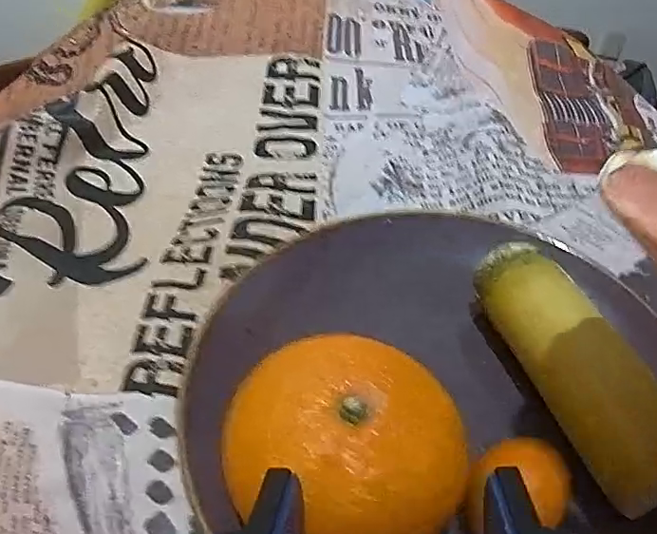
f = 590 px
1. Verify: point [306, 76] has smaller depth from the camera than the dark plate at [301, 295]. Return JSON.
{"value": false}
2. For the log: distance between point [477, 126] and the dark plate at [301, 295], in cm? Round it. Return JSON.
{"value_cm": 21}
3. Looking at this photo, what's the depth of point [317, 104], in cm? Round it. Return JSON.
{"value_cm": 41}
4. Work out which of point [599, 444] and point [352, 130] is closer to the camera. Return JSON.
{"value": "point [599, 444]"}
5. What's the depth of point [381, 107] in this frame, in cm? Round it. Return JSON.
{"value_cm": 42}
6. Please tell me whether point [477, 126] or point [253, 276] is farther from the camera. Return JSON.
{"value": "point [477, 126]"}
